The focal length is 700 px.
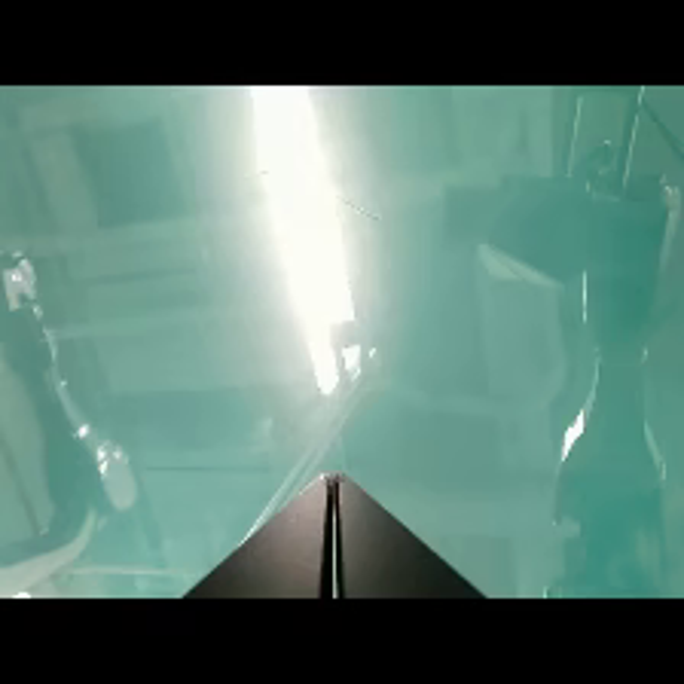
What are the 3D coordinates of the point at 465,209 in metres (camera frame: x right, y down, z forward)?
(0.063, -0.064, 0.262)

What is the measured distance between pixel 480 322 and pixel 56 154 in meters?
0.193

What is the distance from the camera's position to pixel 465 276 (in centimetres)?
27.2

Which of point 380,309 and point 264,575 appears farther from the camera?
point 380,309

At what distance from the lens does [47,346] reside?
346mm

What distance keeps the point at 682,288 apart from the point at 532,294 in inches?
1.99

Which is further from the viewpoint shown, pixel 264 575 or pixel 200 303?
pixel 200 303

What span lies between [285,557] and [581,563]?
23.3 cm

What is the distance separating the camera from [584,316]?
265mm

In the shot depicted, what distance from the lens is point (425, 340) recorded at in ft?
0.944

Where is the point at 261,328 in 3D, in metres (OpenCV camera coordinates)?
(-0.016, -0.023, 0.308)

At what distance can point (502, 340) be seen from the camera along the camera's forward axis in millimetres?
279

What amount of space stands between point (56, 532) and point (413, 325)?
24.3cm

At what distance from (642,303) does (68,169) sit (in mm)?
239

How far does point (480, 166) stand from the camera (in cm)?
25.4

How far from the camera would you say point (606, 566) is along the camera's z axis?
306mm

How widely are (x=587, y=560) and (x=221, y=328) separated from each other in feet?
0.628

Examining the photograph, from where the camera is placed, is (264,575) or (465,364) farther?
(465,364)

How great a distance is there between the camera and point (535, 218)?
0.840ft

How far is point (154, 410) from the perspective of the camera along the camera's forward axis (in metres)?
0.344

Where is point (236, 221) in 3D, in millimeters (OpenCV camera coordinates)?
(-25, -66, 290)
